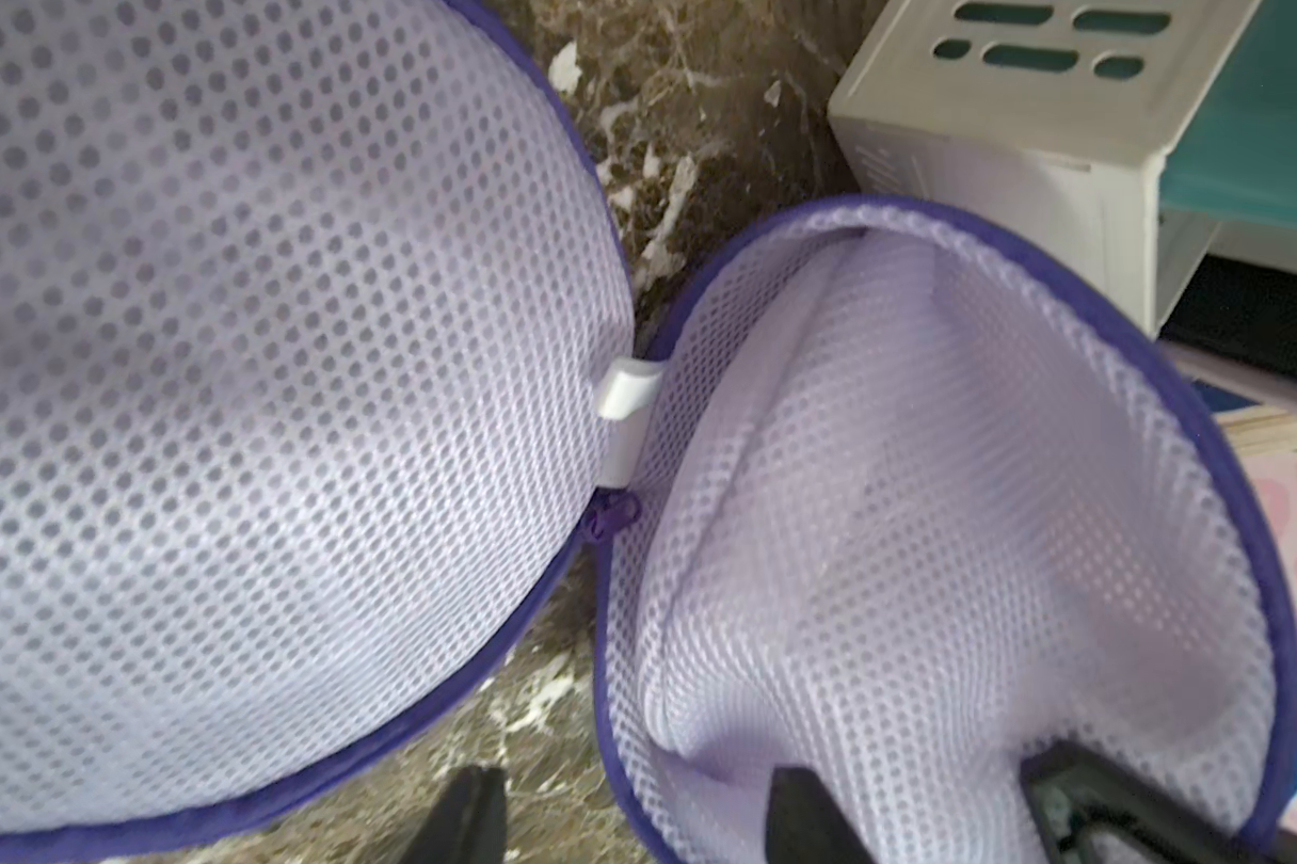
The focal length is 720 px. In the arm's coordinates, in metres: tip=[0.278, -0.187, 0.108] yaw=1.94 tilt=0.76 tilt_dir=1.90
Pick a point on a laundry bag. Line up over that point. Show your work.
Laundry bag: at (153, 415)
Spot straight below the gripper: (385, 538)
Gap right in the picture: about -0.029 m
Gap up in the picture: about 0.035 m
Picture right, in the arm's axes = (cos(yaw), sin(yaw)) = (cos(1.94), sin(1.94)) = (-0.361, 0.933)
Picture up, in the arm's axes = (-sin(yaw), cos(yaw)) = (-0.933, -0.361)
Move = gap right * picture right + gap up * picture up = -0.029 * (-0.361, 0.933) + 0.035 * (-0.933, -0.361) = (-0.022, -0.040) m
Target = tip + move = (0.278, -0.187) + (-0.022, -0.040) = (0.256, -0.227) m
Length of the move = sqrt((-0.022)^2 + (-0.040)^2) = 0.046 m
Lined up before the move (within 0.02 m)? 0.046 >= 0.02, so no
